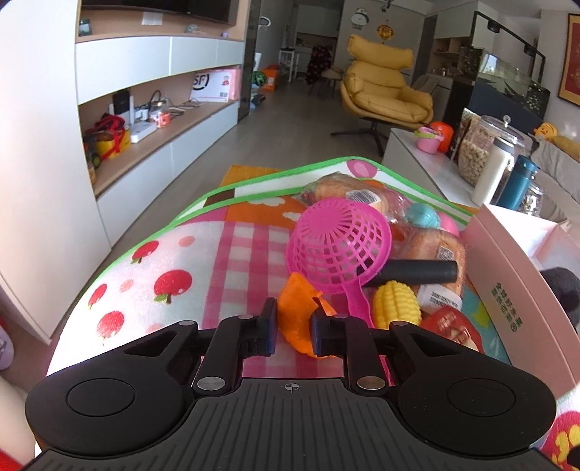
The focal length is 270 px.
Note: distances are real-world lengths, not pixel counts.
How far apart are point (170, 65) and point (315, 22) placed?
5544 millimetres

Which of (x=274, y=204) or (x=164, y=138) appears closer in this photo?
(x=274, y=204)

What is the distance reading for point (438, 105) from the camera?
311.8cm

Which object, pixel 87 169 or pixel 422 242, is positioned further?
pixel 87 169

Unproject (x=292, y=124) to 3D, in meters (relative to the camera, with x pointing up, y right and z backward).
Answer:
(1.058, 0.013, -2.362)

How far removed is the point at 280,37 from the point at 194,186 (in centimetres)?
486.0

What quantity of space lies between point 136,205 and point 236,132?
4.092ft

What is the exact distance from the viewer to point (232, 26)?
1627mm

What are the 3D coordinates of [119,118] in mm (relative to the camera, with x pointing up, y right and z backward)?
(489, -700, -863)

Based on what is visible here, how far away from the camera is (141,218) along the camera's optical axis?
1.053 metres

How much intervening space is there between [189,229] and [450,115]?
2.745m

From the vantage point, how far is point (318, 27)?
4679mm

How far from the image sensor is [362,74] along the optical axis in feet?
6.650

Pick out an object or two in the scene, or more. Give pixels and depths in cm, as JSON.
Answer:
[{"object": "orange plastic toy", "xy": [298, 315], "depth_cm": 12.2}, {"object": "box wall", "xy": [508, 290], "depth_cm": 17.4}, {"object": "black cylinder", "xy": [416, 272], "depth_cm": 17.5}, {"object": "toy corn", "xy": [394, 306], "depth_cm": 15.6}, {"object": "pink strainer", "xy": [339, 246], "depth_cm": 17.2}]

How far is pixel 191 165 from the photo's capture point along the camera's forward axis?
1469 mm

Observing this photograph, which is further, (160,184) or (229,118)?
(229,118)

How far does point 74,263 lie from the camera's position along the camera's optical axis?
0.663 m

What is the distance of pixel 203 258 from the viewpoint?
0.202 metres
